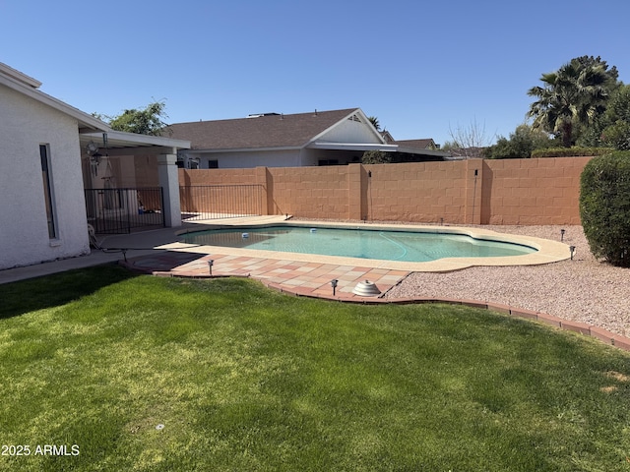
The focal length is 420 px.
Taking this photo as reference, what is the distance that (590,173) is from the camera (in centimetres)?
827

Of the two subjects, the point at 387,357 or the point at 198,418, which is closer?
the point at 198,418

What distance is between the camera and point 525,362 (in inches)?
162

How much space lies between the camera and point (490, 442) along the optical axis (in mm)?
2916

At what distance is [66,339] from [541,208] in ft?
45.8

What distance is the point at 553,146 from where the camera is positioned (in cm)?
3177

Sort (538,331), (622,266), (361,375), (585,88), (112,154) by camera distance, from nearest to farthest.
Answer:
(361,375) < (538,331) < (622,266) < (112,154) < (585,88)

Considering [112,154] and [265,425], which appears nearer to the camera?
[265,425]

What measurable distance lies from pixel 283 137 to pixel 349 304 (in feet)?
65.8

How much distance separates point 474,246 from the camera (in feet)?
41.2

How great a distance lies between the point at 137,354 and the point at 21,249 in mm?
6044

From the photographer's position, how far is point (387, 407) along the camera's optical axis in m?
3.35

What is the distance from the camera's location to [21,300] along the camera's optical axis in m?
6.31

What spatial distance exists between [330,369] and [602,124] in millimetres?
31909

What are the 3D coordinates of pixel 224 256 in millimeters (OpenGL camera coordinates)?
(-2109, -472, -9805)

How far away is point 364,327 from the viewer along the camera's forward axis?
507 cm

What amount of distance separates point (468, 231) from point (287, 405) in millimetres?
11532

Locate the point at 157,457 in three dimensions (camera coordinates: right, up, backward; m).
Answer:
(-1.06, -1.49, -2.82)

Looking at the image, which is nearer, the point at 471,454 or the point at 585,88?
the point at 471,454

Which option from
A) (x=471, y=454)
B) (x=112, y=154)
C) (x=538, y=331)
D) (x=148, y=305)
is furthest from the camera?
(x=112, y=154)

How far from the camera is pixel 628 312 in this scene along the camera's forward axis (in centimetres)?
552

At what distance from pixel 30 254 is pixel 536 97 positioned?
104ft

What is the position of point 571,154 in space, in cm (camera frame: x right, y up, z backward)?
(1270, 402, -2073)
